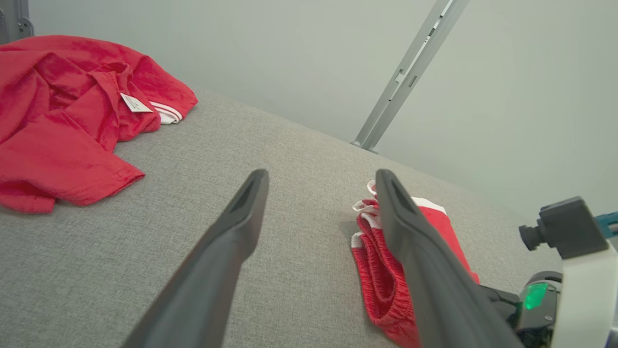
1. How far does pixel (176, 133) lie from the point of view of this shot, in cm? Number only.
33.4
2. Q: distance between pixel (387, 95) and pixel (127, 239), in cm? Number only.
74.7
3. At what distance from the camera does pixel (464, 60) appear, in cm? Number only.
72.7
